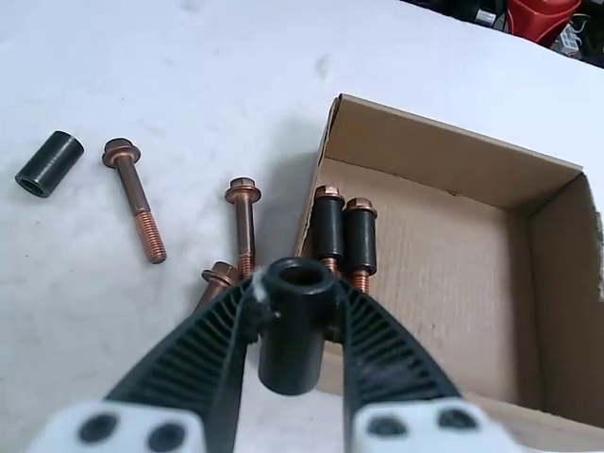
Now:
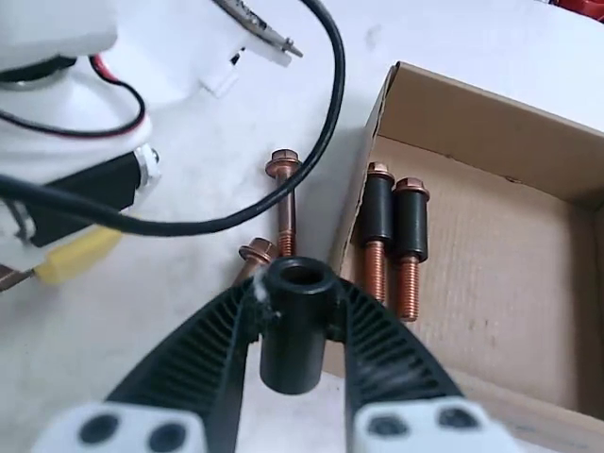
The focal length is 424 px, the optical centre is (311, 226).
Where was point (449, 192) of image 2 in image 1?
[396, 209]
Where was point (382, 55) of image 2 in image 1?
[331, 83]
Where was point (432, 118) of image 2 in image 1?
[377, 142]
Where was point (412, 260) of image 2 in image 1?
[363, 273]
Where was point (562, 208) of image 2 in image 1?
[500, 216]
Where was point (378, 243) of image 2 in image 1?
[331, 260]
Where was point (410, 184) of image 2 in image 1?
[358, 204]
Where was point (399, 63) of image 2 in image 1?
[342, 95]
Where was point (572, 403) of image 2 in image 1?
[514, 398]
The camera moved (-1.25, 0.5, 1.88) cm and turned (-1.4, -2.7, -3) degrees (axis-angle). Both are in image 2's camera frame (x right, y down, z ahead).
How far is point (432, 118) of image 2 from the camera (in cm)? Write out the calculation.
In image 1: (377, 142)
Lens distortion: small
Corrected for the turn = (377, 142) rotated by (1.4, 2.7, 3) degrees = (403, 135)
Disparity in x = 403 − 432 = -29 px
Pixels from centre = 403 − 311 = 92 px
Depth = (focal length × move right − pixels from centre × move ahead) ÷ disparity = (424 × (-1.25) − 92 × 1.88) ÷ (-29) = (-530 − 172.96) ÷ (-29) = -702.96 ÷ (-29) = 24.2 cm
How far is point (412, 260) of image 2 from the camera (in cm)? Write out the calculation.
In image 1: (363, 273)
Lens distortion: small
Corrected for the turn = (363, 273) rotated by (1.4, 2.7, 3) degrees = (381, 266)
Disparity in x = 381 − 412 = -31 px
Pixels from centre = 381 − 311 = 70 px
Depth = (focal length × move right − pixels from centre × move ahead) ÷ disparity = (424 × (-1.25) − 70 × 1.88) ÷ (-31) = (-530 − 131.6) ÷ (-31) = -661.6 ÷ (-31) = 21.3 cm
